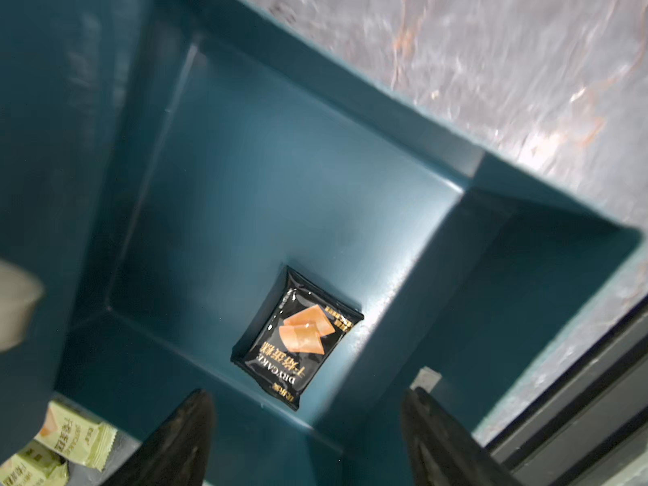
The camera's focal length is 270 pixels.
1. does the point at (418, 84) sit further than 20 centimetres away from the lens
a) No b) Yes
a
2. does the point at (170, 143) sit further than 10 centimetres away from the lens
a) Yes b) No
a
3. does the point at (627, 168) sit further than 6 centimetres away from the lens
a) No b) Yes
b
